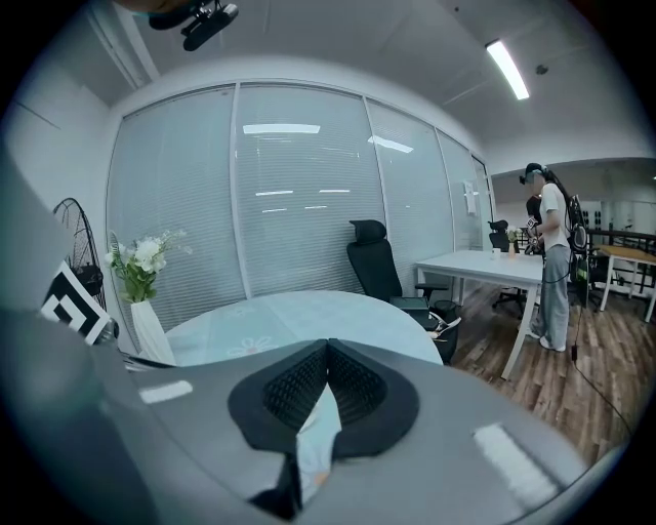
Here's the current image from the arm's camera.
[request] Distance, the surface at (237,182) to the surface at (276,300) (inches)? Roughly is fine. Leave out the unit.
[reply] 30
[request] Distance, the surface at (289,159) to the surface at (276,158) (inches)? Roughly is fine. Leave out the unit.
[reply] 3
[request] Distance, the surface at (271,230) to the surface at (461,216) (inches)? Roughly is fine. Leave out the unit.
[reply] 90
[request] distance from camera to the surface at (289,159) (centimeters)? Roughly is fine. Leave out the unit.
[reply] 90
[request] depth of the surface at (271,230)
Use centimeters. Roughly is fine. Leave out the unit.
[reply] 91
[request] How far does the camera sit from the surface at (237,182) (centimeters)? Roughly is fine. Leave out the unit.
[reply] 81
